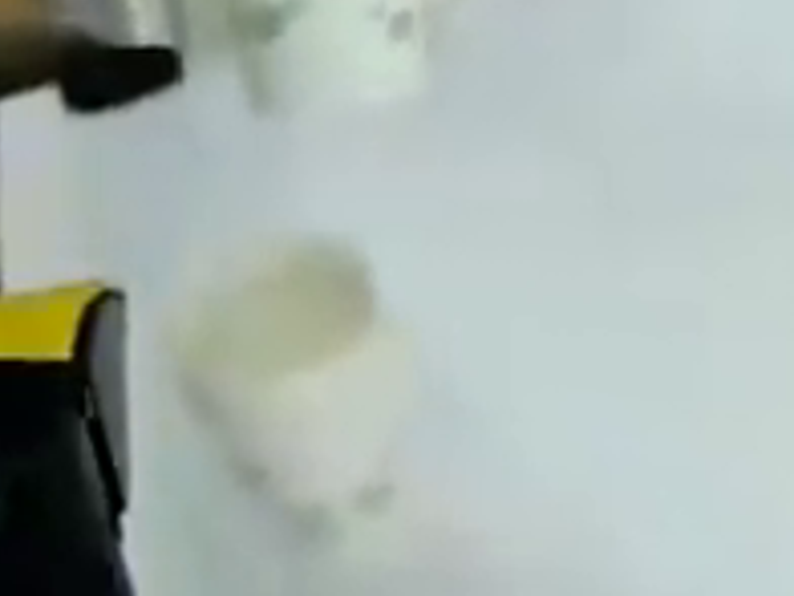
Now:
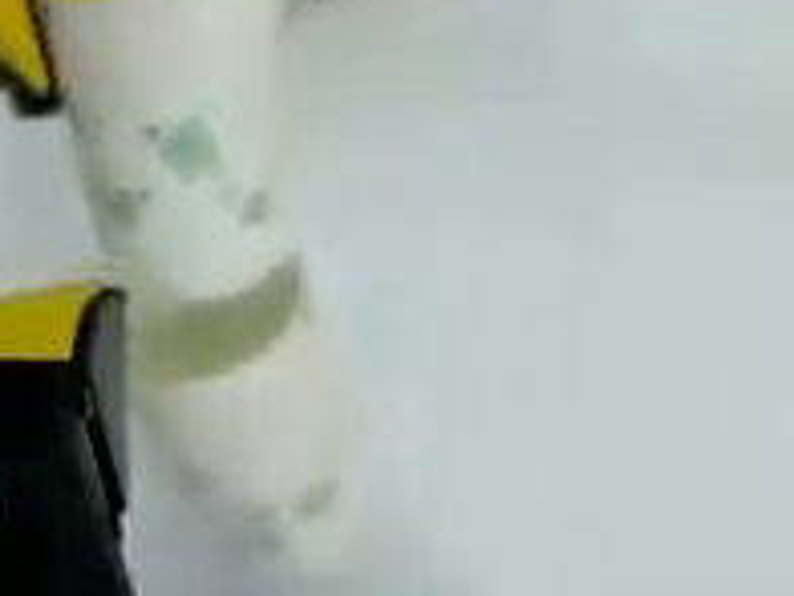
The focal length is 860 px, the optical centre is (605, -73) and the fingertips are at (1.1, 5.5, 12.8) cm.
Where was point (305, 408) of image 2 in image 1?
[370, 404]
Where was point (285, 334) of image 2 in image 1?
[355, 330]
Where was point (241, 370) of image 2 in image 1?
[315, 372]
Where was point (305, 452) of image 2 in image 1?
[366, 448]
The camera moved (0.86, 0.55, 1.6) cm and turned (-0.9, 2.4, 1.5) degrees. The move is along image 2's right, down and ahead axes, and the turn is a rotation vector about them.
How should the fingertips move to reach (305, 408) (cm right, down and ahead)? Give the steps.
Same point in image 1: (370, 404)
Lens distortion: too large to triangulate
Estimated depth ≈ 21.5 cm
Right of the camera ≈ -8.9 cm
Down from the camera ≈ 14.3 cm
Offset = (right, down, depth) - fingertips = (-8.9, 14.3, 21.5) - (1.1, 5.5, 12.8) = (-10.0, 8.8, 8.7) cm
Between the fingers? no
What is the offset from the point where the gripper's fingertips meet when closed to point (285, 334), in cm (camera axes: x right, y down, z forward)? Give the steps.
Same point in image 1: (355, 330)
Lens distortion: too large to triangulate
Estimated depth ≈ 20.7 cm
Right of the camera ≈ -8.9 cm
Down from the camera ≈ 11.3 cm
Offset = (right, down, depth) - fingertips = (-8.9, 11.3, 20.7) - (1.1, 5.5, 12.8) = (-10.0, 5.8, 7.9) cm
Between the fingers? no
